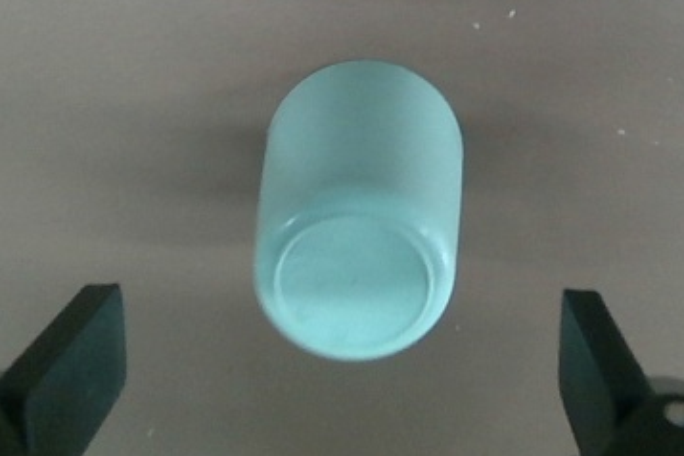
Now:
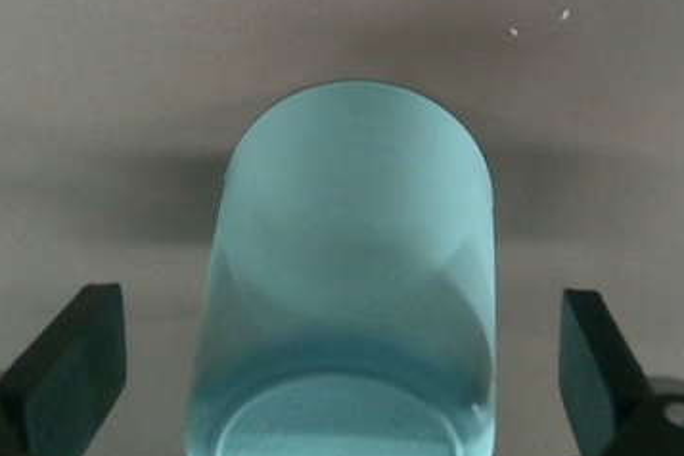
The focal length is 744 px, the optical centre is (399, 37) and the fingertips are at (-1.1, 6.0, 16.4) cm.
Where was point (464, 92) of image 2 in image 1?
[442, 70]
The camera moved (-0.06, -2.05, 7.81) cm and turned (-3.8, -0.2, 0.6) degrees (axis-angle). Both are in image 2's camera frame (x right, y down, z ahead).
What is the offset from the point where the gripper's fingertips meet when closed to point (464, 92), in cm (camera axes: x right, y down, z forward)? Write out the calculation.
Match in image 1: (442, 70)
Lens distortion: small
Without the rotation = (442, 70) rotated by (3.8, 0.2, -0.6) degrees = (445, 20)
Shift in y = 20 - 92 = -72 px
Pixels from centre = 20 - 37 = -17 px
Depth = (focal length * move down - pixels from centre * move ahead) / shift = (744 * (-2.05) - (-17) * 7.81) / (-72) = (-1525.2 - (-132.77)) / (-72) = -1392.43 / (-72) = 19.3 cm
Right of the camera = (x - centre x) * depth / focal length = (464 - 399) * 19.3 / 744 = 1.7 cm
Down from the camera = (y - centre y) * depth / focal length = (92 - 37) * 19.3 / 744 = 1.4 cm
Offset = (right, down, depth) - fingertips = (1.7, 1.4, 19.3) - (-1.1, 6.0, 16.4) = (2.8, -4.6, 2.9) cm
Would closing now pinch that exact spot? no
